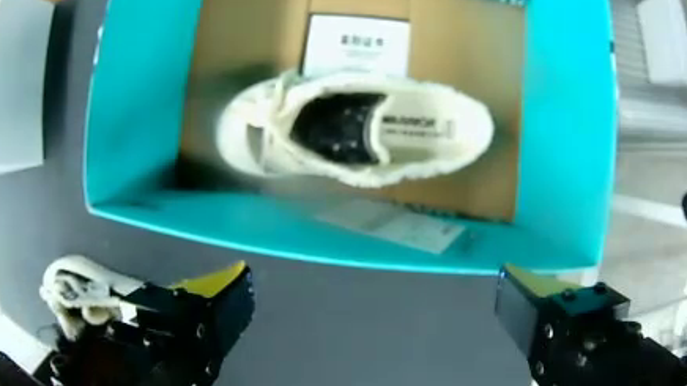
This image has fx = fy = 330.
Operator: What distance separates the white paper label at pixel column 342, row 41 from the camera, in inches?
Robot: 13.4 inches
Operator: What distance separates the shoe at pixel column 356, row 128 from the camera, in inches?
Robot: 10.2 inches
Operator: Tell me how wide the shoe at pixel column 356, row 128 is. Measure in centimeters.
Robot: 8.9 centimeters
